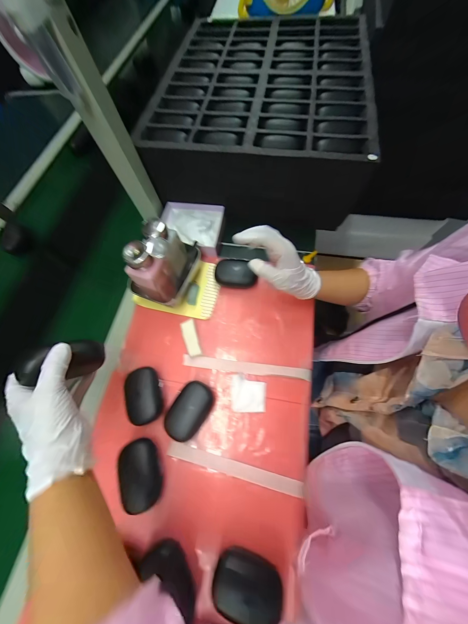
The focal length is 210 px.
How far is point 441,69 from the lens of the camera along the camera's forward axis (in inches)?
16.73

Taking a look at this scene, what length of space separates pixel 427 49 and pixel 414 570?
769 mm

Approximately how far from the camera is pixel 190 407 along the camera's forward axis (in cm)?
31.1

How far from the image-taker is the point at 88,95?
264mm

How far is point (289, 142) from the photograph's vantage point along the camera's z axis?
1.157 feet

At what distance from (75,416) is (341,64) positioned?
2.410ft

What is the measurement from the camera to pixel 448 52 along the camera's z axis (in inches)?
16.25

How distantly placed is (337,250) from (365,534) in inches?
40.40

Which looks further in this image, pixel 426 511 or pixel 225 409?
pixel 225 409

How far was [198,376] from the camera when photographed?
0.36m

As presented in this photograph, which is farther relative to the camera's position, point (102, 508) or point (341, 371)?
point (341, 371)

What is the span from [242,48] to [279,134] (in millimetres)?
287

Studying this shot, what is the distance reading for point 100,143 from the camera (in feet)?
1.05

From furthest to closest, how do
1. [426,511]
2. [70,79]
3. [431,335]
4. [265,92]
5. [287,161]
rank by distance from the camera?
[265,92] > [287,161] > [70,79] > [431,335] > [426,511]

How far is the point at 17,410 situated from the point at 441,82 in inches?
36.47

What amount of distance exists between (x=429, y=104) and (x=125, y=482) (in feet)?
3.09

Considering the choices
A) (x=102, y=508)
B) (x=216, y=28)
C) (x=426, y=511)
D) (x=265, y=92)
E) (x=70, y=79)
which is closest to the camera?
(x=426, y=511)

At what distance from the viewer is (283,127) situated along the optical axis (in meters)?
0.36

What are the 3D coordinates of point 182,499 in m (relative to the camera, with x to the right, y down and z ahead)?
(-0.074, 0.272, 0.300)

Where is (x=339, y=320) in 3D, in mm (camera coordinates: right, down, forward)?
(280, 24, 553)

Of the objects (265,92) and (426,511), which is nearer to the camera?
(426,511)

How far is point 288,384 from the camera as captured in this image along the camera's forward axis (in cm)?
35.1

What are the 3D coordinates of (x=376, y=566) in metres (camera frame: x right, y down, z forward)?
(0.080, 0.143, 0.117)
